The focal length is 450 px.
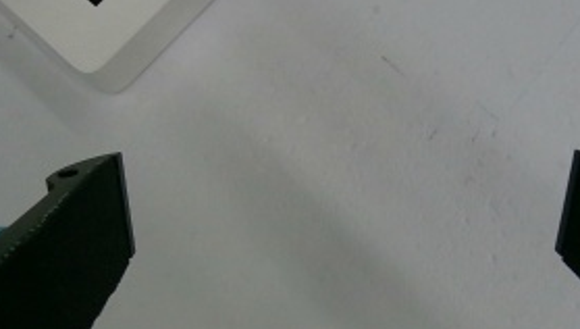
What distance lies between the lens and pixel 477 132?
22.0cm

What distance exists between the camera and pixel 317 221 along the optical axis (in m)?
0.214

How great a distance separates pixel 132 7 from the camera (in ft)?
0.655

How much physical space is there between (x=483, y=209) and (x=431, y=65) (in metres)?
0.075

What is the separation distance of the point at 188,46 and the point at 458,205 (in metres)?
0.154

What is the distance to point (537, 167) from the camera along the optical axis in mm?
217

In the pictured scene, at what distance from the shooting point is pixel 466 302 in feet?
0.684

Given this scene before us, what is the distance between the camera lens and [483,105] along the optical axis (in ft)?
0.728

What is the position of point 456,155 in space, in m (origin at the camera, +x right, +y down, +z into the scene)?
(0.081, -0.005, 0.218)

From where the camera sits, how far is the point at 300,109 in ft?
0.729

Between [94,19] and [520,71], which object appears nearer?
[94,19]

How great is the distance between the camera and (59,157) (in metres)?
0.220

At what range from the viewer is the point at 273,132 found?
221mm

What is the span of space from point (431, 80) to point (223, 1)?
0.114m

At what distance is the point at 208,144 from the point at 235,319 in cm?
8.2

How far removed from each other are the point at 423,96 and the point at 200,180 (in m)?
0.116

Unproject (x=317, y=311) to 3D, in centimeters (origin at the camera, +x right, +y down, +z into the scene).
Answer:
(1.2, 6.6, 20.8)

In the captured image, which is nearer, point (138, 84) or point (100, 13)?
point (100, 13)

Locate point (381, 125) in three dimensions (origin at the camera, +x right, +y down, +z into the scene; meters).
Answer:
(0.045, -0.019, 0.221)

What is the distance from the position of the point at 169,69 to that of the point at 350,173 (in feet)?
0.340
